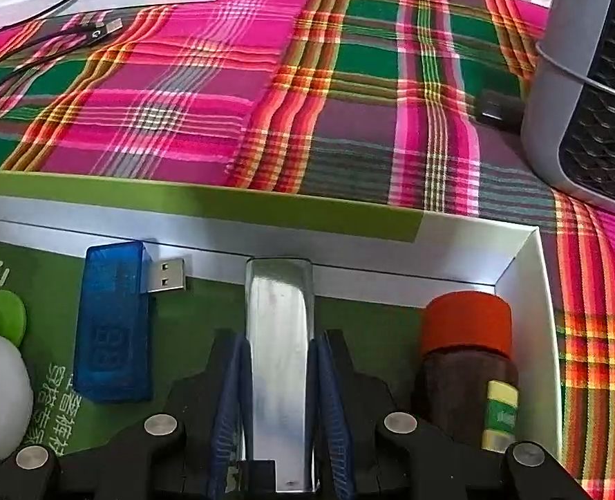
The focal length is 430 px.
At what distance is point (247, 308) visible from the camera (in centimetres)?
13.2

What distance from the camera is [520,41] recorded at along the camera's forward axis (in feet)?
0.838

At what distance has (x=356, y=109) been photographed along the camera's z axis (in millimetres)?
198

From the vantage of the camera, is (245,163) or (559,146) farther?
(245,163)

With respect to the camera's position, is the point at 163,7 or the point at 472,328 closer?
the point at 472,328

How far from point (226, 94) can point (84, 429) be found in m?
0.168

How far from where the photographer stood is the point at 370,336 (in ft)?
0.438

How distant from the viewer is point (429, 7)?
0.911 feet

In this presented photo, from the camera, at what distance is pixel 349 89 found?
8.30 inches

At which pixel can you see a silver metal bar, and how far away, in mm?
(280, 353), 122 mm

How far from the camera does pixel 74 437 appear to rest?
111mm

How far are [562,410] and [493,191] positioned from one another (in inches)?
3.67

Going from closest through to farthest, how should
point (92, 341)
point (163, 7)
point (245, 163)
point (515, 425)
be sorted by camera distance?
point (515, 425) → point (92, 341) → point (245, 163) → point (163, 7)

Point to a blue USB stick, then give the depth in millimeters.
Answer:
(111, 318), 119 millimeters

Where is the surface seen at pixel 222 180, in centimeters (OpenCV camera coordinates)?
(-3.5, -2.9, 17.3)

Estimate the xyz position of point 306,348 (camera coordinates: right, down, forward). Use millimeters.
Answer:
(0, 29, 123)

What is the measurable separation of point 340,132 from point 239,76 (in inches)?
2.87

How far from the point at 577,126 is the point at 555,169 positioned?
0.079ft

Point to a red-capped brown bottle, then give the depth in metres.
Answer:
(467, 366), 0.098 metres

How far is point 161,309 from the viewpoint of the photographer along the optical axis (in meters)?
0.137
